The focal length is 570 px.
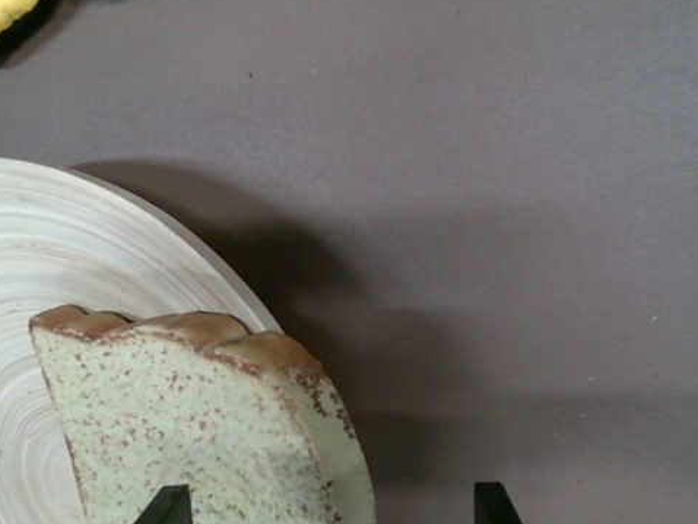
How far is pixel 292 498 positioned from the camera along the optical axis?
6.13 inches

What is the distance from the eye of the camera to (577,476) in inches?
7.88

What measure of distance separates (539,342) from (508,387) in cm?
2.1

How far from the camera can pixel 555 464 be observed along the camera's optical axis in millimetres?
202

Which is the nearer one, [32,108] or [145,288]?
[145,288]

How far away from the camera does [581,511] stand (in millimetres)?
201

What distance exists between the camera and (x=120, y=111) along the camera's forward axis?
0.237 m

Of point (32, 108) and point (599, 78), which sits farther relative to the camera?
point (32, 108)

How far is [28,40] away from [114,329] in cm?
14.0

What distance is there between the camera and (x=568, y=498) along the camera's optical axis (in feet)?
0.663

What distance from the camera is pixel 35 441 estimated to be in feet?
0.841

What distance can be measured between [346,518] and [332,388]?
36 mm

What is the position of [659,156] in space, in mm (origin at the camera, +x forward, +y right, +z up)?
(178, 99, 34)

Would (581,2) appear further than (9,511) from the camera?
No

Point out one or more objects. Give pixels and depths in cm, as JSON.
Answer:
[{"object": "bread", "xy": [206, 438], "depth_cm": 16.8}]

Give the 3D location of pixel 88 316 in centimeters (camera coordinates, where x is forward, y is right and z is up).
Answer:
(20.3, -9.3, -2.0)

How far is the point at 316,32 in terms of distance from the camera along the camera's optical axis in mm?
207
